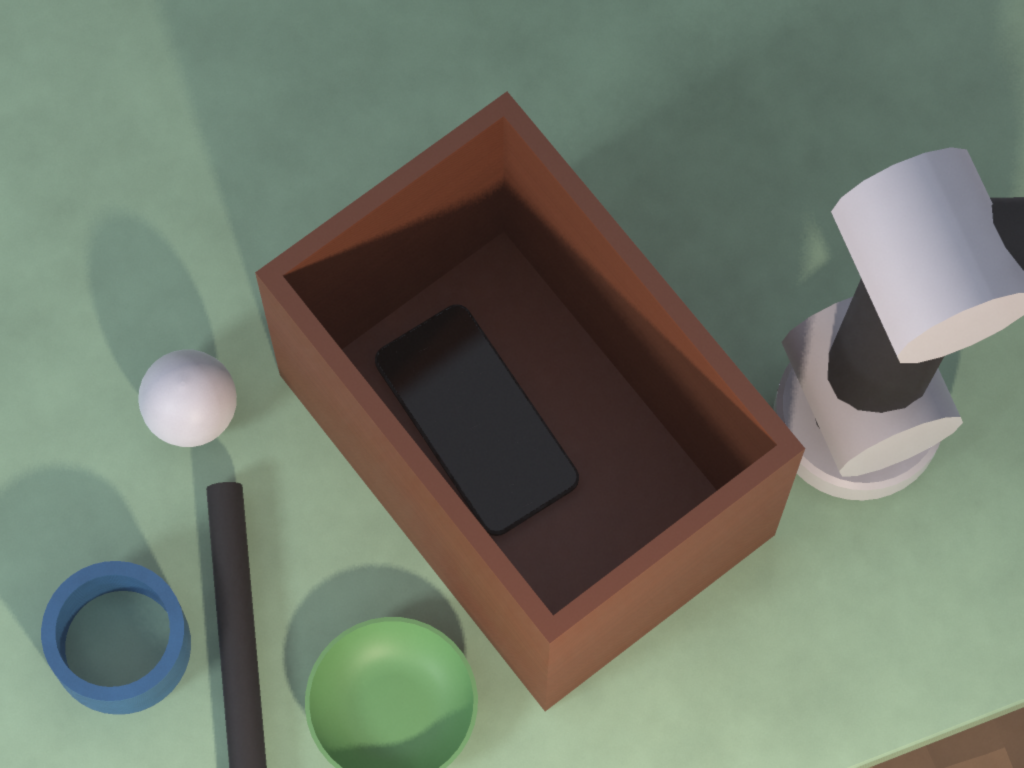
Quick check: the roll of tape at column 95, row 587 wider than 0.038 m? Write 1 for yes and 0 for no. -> 1
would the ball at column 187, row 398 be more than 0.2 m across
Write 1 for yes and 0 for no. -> 0
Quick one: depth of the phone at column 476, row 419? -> 2.10 m
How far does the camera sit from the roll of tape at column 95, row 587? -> 2.05 m
